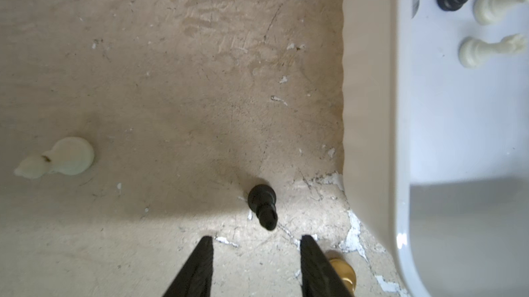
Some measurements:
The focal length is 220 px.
The TCP reaches the cream pawn at (60,156) after a tool-frame translation of 9.8 cm left, 2.4 cm up and 2.9 cm forward.
Measured along the approach axis, the fingertips are short of the black pawn at (262,206) by 2.8 cm.
